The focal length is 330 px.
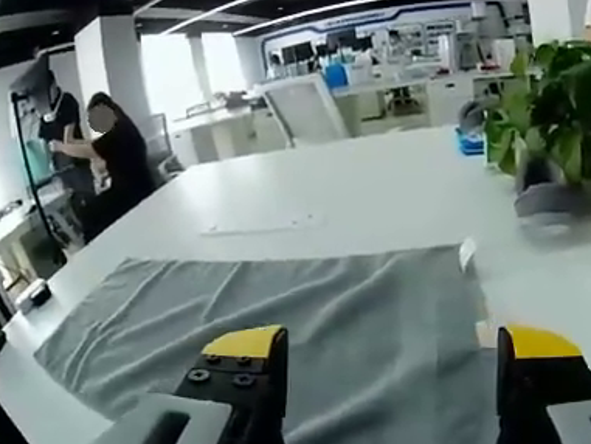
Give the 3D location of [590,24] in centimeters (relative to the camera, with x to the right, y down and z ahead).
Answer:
(110.3, -77.3, 70.8)

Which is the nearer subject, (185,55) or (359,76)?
(359,76)

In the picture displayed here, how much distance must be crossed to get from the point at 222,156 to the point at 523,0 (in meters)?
6.12

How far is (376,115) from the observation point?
4.50 m

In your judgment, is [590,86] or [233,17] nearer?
[590,86]

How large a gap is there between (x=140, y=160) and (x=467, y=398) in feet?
8.34

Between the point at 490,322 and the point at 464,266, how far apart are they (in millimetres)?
97

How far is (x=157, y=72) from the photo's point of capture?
5045mm

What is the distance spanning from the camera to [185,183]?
3.809ft

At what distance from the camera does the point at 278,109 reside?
1.49 m

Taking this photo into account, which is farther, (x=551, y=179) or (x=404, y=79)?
(x=404, y=79)

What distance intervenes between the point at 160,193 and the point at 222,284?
77.3 centimetres

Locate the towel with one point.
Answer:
[287,342]

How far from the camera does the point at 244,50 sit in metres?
6.29

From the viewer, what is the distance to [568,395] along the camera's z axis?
0.05 m

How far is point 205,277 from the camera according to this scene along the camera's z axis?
1.779ft

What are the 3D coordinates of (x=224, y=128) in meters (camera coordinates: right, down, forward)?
(-0.936, -1.136, 3.965)

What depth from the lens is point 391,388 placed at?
27.0cm
